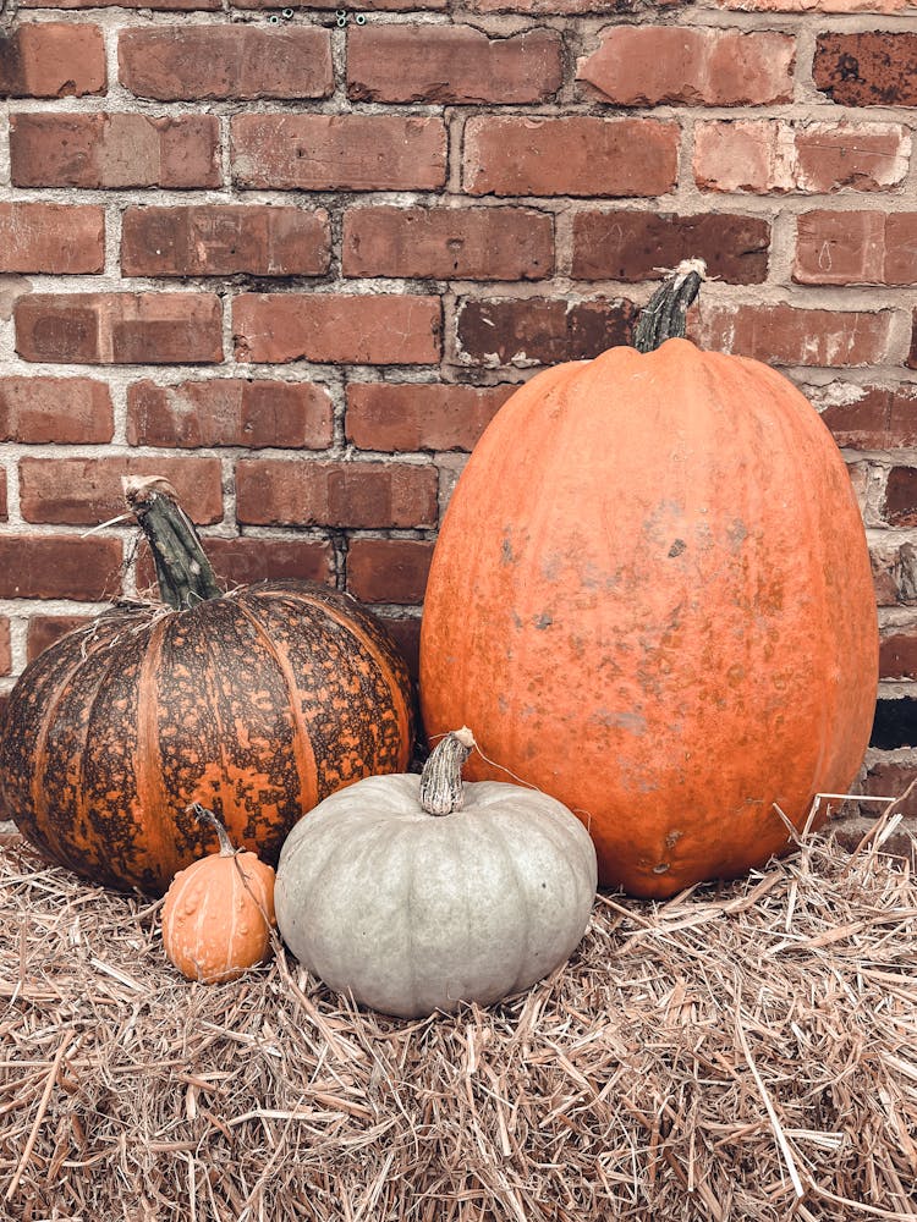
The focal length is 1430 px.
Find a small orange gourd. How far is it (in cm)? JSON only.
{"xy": [219, 912], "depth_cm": 108.6}
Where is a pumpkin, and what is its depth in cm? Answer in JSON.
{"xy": [659, 606], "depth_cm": 111.8}
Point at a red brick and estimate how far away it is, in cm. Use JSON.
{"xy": [452, 65], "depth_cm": 132.6}
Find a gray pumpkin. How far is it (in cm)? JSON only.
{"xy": [435, 889], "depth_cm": 100.8}
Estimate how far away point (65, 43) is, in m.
1.325
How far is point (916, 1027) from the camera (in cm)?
103.6
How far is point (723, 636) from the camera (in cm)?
112.0
